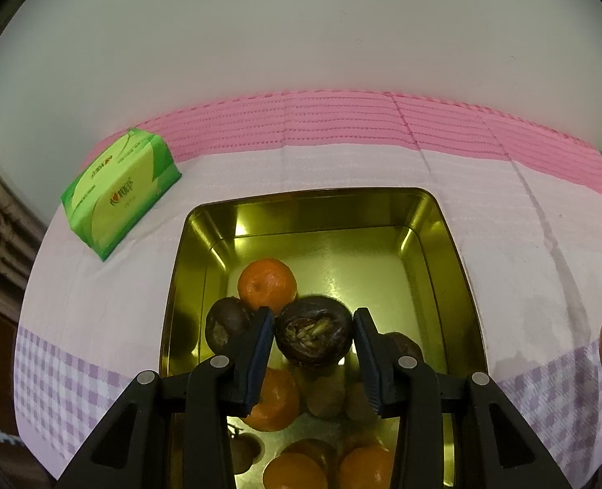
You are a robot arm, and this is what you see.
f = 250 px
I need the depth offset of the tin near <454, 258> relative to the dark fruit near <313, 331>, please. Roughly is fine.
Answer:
The tin near <454, 258> sits 28 mm further back.
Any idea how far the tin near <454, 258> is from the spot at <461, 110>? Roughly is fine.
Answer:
That's roughly 318 mm.
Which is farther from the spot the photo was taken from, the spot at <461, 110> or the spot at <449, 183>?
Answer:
The spot at <461, 110> is deeper.
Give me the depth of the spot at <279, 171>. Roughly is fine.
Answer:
The spot at <279, 171> sits about 245 mm away.
